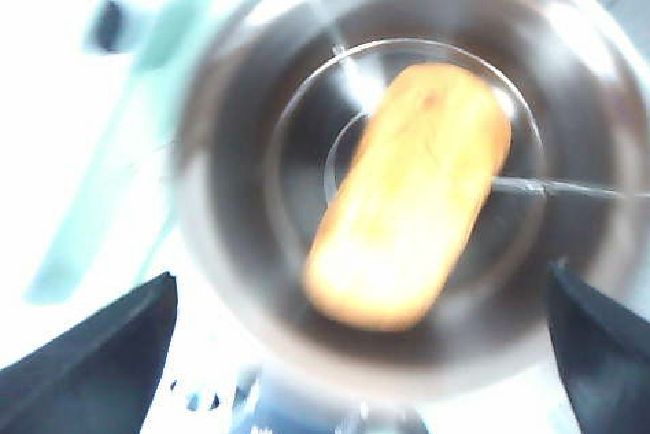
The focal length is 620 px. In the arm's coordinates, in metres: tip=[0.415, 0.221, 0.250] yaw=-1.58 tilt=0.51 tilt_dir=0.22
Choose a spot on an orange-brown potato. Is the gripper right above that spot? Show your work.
Orange-brown potato: at (410, 192)
Where the gripper would land: (390, 261)
Offset right in the image ≈ 0.007 m
Offset up in the image ≈ 0.022 m
Image right, in the arm's axes = (cos(yaw), sin(yaw)) = (cos(-1.58), sin(-1.58)) = (-0.009, -1.000)
Image up, in the arm's axes = (-sin(yaw), cos(yaw)) = (1.000, -0.009)
Move = offset right × image right + offset up × image up = 0.007 × (-0.009, -1.000) + 0.022 × (1.000, -0.009) = (0.022, -0.007) m
Goal = tip + move = (0.415, 0.221) + (0.022, -0.007) = (0.437, 0.214) m
Distance to move = √(0.022² + (-0.007)²) = 0.023 m
Lined up (within 0.02 m)? 0.023 ≥ 0.02, so no
